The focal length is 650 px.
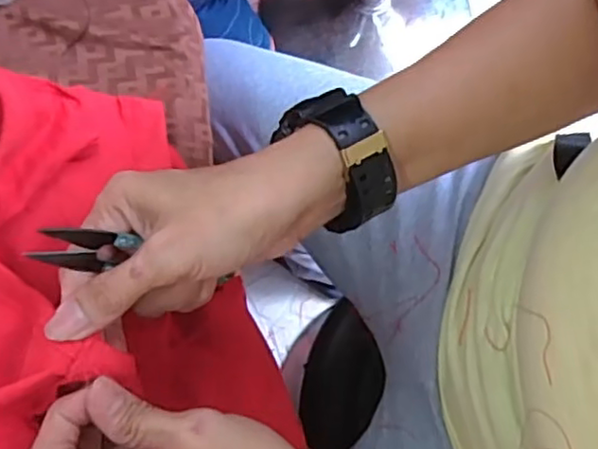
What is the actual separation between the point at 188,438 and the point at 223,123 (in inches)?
14.39

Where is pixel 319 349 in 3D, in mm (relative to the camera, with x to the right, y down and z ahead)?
(18, 112, 586)

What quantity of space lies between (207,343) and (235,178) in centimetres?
13.2

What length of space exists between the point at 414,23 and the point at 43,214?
918 mm

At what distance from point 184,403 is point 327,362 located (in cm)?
22.2

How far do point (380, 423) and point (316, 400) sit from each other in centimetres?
9.3

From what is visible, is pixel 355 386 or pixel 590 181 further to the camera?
pixel 355 386

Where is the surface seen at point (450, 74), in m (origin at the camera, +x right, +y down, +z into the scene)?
(0.076, -0.075, 0.330)

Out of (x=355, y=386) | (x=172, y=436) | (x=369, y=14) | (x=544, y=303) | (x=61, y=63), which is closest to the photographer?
(x=172, y=436)

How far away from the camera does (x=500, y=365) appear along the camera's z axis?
0.394 meters

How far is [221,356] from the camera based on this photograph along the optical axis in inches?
15.25

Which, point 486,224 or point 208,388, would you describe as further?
point 486,224

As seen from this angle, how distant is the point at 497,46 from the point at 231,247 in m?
0.173

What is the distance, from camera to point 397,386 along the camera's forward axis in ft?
1.607

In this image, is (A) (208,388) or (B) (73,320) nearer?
(B) (73,320)

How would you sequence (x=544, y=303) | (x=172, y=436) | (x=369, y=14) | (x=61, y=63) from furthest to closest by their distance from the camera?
(x=369, y=14), (x=61, y=63), (x=544, y=303), (x=172, y=436)

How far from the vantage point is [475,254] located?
45.4 centimetres

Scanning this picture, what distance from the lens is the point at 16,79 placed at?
0.338 m

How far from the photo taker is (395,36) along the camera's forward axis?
112.6 centimetres

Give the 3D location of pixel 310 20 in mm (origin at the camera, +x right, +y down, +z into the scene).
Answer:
(20, -359, 1147)

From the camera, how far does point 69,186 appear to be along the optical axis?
0.366 meters

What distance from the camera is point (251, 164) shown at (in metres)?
0.297

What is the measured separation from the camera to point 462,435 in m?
0.416
